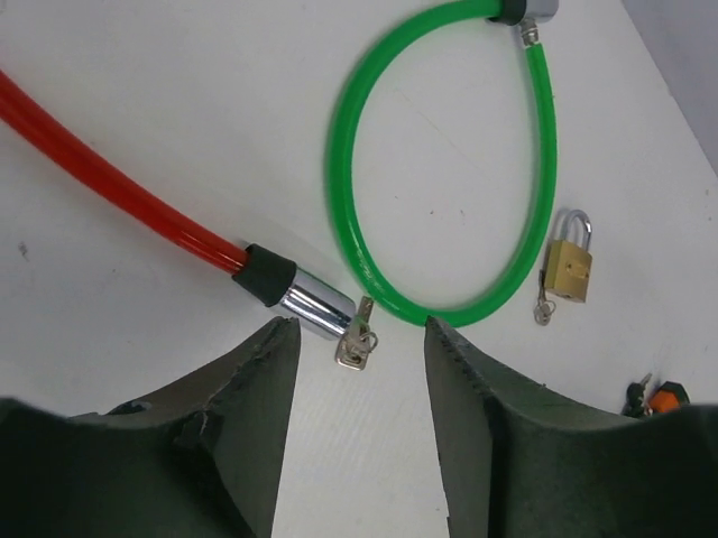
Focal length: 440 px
Between the small key at pixel column 357, row 345 and the brass padlock at pixel column 569, row 271, the closer to the fingers is the small key.
